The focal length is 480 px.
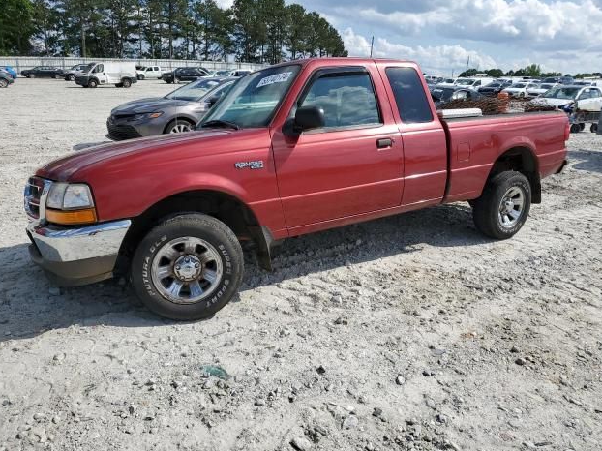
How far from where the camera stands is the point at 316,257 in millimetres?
4853

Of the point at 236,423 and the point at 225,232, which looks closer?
the point at 236,423

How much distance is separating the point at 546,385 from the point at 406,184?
83.6 inches

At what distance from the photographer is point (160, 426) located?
256cm

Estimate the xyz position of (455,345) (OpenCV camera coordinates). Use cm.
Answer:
(107, 83, 338)

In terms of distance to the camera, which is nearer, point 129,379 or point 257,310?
point 129,379

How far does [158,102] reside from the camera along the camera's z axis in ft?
33.7

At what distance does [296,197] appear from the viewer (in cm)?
391

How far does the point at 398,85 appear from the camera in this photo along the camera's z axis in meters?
4.56

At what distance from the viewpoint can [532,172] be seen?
5639 mm

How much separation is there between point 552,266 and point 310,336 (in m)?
2.76

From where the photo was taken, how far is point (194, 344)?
11.0 ft

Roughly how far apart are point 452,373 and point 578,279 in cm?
220

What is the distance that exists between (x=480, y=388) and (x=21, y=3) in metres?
86.1

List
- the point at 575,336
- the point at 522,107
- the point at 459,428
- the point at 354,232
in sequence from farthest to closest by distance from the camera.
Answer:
the point at 522,107 > the point at 354,232 > the point at 575,336 > the point at 459,428

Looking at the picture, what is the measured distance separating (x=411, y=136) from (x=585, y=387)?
2459 millimetres

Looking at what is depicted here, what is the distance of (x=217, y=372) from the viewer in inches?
119

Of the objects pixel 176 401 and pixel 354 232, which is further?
pixel 354 232

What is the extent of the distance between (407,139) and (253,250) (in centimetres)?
185

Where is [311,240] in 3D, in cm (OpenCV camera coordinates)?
(11, 16, 531)

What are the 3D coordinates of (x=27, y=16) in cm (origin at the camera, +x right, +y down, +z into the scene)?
(-4041, -3082, 7111)

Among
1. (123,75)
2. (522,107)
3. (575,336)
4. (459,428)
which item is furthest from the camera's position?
(123,75)

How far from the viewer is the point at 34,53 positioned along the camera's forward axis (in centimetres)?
7597
